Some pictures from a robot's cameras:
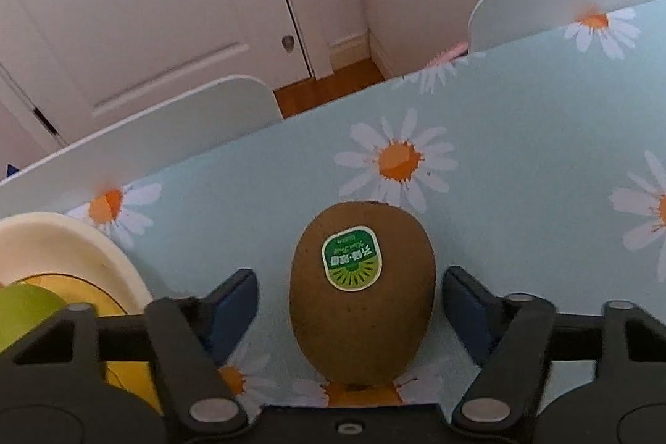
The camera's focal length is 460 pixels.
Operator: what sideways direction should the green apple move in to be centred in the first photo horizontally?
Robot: right
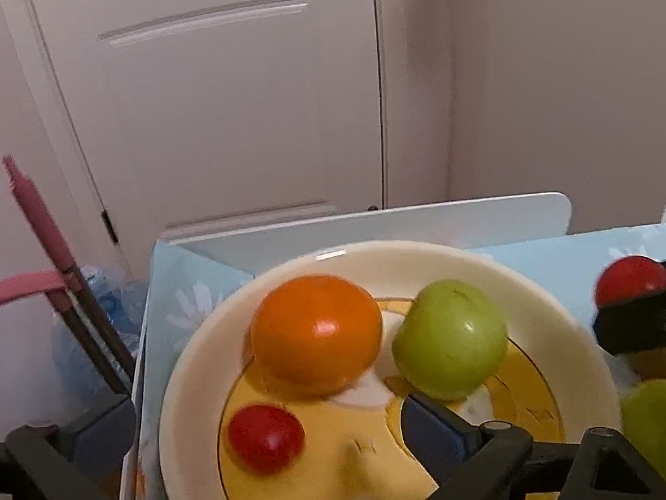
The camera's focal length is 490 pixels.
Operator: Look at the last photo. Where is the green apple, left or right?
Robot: right
